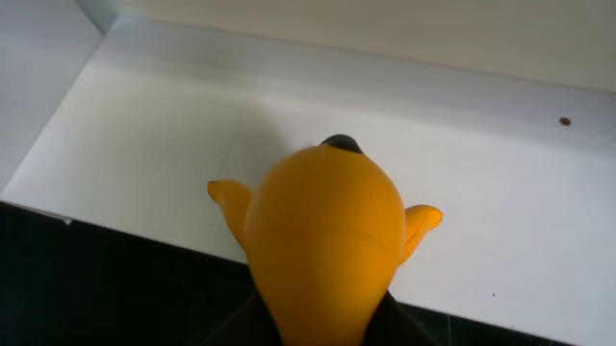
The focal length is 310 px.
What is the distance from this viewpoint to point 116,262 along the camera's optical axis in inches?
11.80

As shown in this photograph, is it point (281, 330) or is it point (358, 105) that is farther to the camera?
point (358, 105)

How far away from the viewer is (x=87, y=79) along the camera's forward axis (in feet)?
0.897

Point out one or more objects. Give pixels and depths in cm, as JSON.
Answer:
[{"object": "orange toy", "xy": [327, 239], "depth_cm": 7.2}]

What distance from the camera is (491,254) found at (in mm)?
201

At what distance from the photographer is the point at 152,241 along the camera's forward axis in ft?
0.718

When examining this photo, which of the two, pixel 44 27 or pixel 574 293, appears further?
pixel 44 27

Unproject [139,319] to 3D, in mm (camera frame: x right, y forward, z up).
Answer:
(-144, 276, -130)

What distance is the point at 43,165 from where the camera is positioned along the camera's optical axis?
241mm

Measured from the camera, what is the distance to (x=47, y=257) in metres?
0.300

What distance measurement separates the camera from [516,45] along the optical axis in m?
0.233

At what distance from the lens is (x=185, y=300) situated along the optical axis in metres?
0.284

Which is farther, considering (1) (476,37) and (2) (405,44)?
(2) (405,44)

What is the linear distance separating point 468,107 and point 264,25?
18.5 cm

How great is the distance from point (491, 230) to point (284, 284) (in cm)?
18.9

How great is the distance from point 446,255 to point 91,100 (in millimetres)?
303

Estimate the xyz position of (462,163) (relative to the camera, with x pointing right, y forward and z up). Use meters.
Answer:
(0.118, 0.228, 0.007)

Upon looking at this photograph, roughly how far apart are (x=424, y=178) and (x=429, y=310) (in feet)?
0.290
